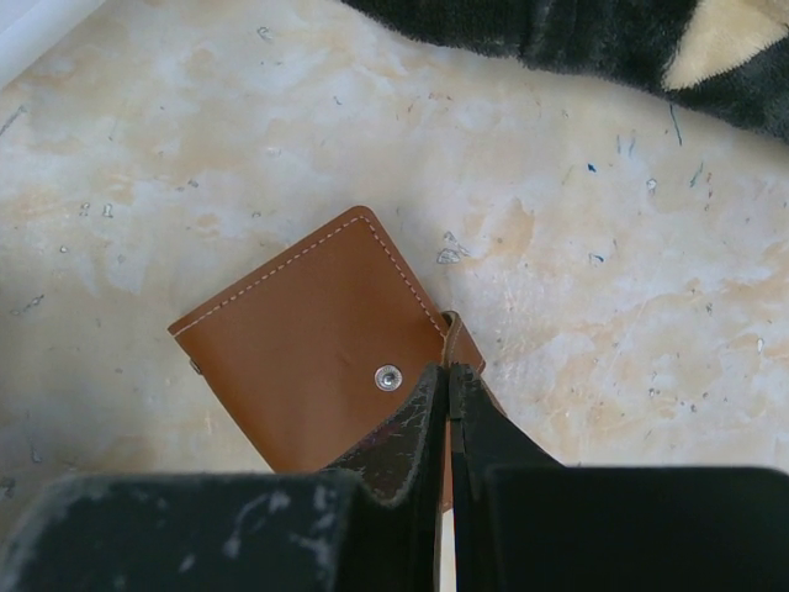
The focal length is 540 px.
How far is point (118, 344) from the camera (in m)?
0.180
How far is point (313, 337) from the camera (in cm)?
16.7
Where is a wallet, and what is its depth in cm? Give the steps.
Position in the image: (311, 344)
Edges: (228, 410), (420, 286)
Size in pixels = sqrt((420 - 228)^2 + (410 - 286)^2) = 229 px
Actual size: about 7.4 cm
Depth = focal length * actual size / size in pixels = 540 * 7.4 / 229 = 17.4 cm
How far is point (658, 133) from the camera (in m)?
0.205
